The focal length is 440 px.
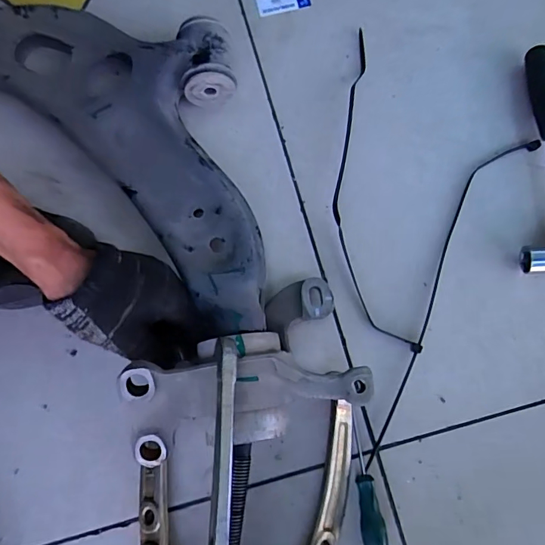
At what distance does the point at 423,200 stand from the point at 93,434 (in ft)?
1.300

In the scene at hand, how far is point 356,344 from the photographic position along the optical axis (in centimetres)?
42.7

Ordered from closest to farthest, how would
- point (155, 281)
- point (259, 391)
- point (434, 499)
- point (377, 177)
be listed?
point (259, 391), point (155, 281), point (434, 499), point (377, 177)

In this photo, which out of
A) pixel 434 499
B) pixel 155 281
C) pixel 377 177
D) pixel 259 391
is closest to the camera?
pixel 259 391

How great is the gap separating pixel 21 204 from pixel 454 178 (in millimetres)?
402

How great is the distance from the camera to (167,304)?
36.4cm

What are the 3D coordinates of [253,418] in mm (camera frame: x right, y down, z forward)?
(-14, 109, 328)

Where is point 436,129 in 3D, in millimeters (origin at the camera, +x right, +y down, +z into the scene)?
(177, -155, 475)

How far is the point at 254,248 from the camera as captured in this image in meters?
0.397

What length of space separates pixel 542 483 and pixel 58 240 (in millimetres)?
470

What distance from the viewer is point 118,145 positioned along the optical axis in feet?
1.436

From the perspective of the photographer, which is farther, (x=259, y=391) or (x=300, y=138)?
(x=300, y=138)

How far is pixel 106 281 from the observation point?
0.338 m

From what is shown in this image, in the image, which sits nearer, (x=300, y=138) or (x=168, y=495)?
(x=168, y=495)

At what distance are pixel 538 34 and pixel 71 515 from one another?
691 millimetres

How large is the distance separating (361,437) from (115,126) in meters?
0.384

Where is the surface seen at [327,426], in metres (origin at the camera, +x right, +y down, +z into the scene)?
(0.050, 0.142, 0.405)

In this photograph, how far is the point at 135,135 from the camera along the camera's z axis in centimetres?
43.6

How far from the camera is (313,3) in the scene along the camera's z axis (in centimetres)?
50.8

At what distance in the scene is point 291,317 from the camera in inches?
16.40

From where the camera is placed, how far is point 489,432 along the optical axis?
16.11 inches

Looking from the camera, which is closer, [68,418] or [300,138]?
[68,418]

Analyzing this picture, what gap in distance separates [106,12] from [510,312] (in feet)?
1.829
